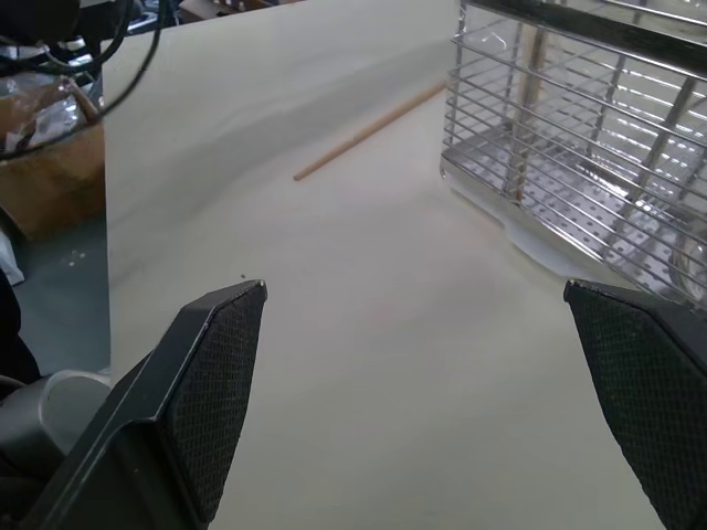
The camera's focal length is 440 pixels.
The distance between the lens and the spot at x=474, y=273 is 10.8 inches.
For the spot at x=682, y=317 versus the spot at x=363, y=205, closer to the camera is the spot at x=682, y=317.
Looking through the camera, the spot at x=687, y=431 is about 2.5 inches away.
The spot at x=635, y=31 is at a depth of 6.1 inches.
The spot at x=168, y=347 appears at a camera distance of 2.7 inches.
